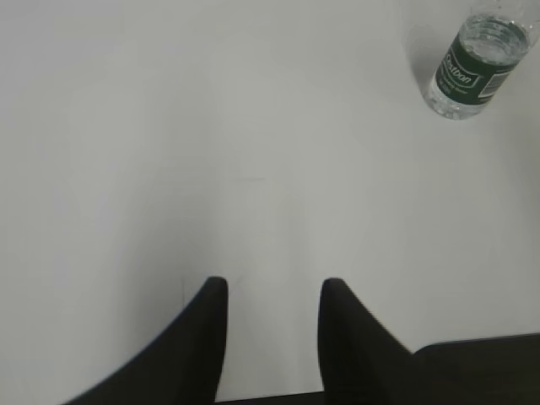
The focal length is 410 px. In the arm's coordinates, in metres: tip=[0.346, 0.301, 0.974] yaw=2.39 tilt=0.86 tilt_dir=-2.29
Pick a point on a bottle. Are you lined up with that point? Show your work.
Bottle: at (474, 63)
Going straight down, the gripper lands at: (282, 366)
Offset right in the picture ≈ 0.160 m
Offset up in the picture ≈ 0.227 m
Picture right, in the arm's axes = (cos(yaw), sin(yaw)) = (cos(2.39), sin(2.39)) = (-0.731, 0.683)
Picture up, in the arm's axes = (-sin(yaw), cos(yaw)) = (-0.683, -0.731)
Move = offset right × picture right + offset up × picture up = 0.160 × (-0.731, 0.683) + 0.227 × (-0.683, -0.731) = (-0.272, -0.057) m
Target = tip + move = (0.346, 0.301) + (-0.272, -0.057) = (0.074, 0.244) m
Distance to move = √((-0.272)² + (-0.057)²) = 0.278 m
Lined up (within 0.02 m)? 0.278 ≥ 0.02, so no
